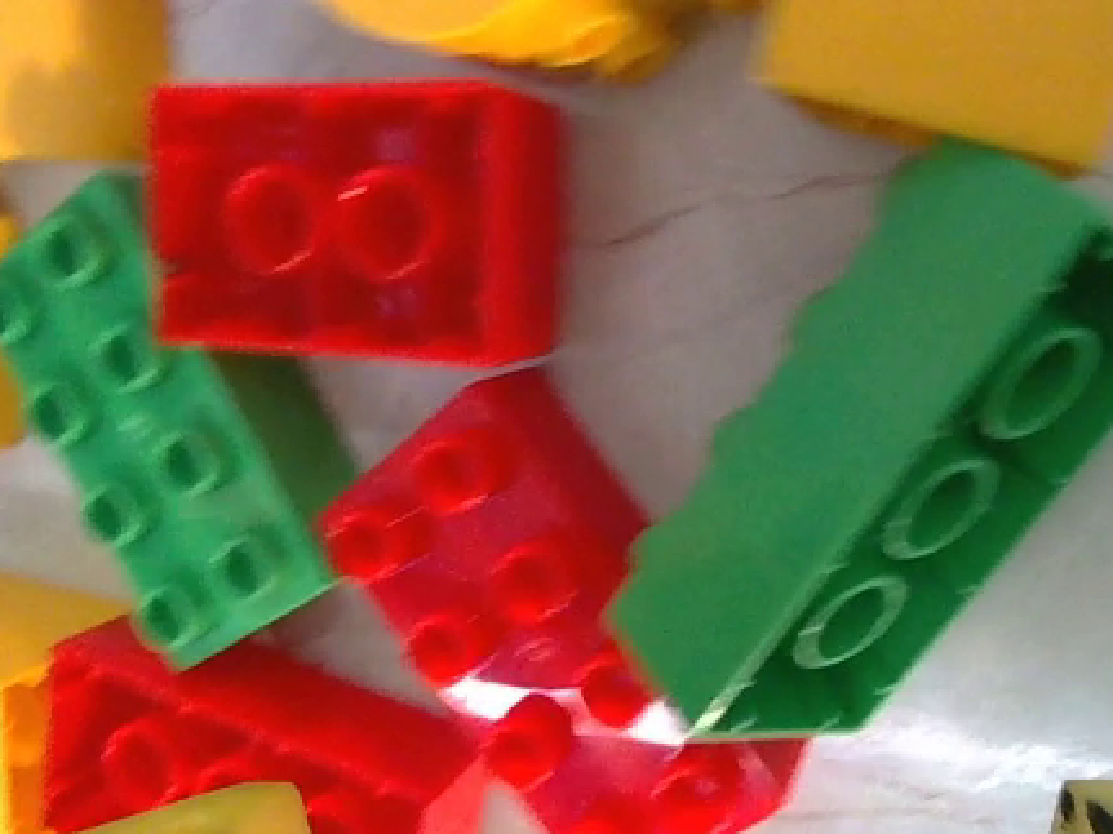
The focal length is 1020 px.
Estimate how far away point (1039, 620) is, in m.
0.13
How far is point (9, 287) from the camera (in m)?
0.14
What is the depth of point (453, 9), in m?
0.10
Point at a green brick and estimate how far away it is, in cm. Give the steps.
Position in the image: (907, 476)
Edge pixels: (666, 705), (1089, 201)
Size in the image = sqrt((1089 - 666)^2 + (705 - 201)^2) = 658 px
Actual size ≈ 6.3 cm
Depth = focal length * actual size / size in the image = 1020 * 6.3 / 658 = 9.8 cm
